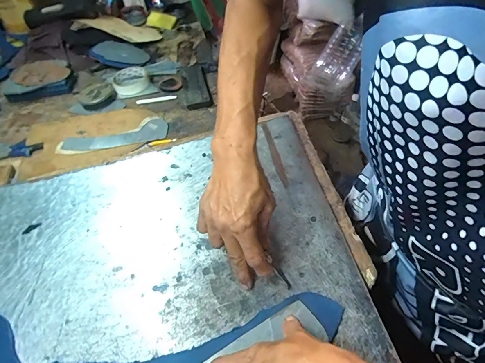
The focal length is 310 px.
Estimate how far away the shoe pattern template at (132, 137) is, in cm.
63.4
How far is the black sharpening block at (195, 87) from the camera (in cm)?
72.8
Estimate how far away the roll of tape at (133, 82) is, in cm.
78.3
